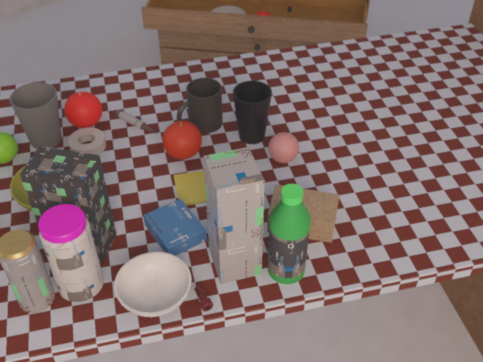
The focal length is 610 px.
Seen from the camera, the bottle at x=288, y=237 lies at a depth of 0.871 m.
Seen from the camera, the surface at x=220, y=274 lies at a depth of 0.931 m.
Seen from the camera, the mug at x=204, y=107 lies at a depth of 1.165 m.
